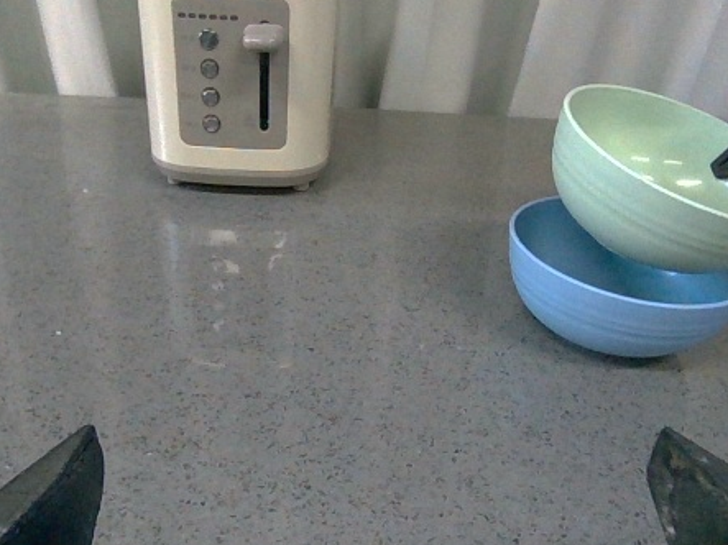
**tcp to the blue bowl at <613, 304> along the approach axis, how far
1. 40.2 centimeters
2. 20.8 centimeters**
2

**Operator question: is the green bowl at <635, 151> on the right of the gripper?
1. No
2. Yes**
2

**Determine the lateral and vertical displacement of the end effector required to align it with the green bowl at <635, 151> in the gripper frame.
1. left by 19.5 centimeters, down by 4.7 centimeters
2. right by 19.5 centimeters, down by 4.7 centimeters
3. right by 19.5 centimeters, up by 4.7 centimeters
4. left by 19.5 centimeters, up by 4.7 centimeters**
2

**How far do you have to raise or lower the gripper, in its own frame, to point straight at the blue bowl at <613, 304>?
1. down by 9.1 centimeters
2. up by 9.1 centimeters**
1

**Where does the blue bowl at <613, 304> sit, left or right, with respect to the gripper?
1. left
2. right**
2

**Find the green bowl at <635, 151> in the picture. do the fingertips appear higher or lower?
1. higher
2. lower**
2

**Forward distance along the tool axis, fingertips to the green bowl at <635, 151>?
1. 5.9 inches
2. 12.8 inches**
2

